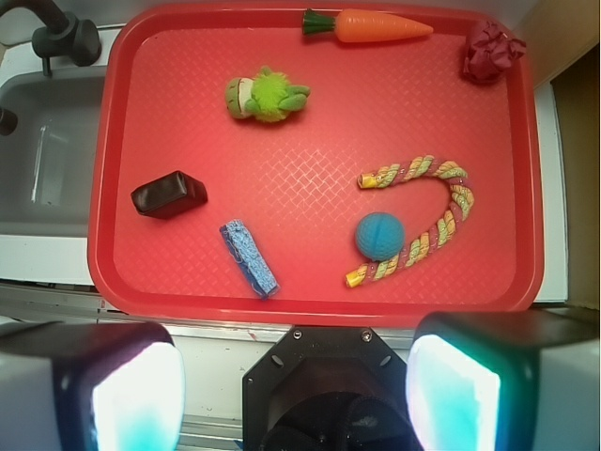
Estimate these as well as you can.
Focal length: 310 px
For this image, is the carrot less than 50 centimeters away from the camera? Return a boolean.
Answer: True
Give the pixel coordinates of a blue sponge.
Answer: (249, 258)
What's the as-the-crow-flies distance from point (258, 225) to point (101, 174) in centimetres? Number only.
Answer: 15.9
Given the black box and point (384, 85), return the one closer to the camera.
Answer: black box
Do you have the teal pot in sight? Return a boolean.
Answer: False
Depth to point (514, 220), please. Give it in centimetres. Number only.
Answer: 28.5
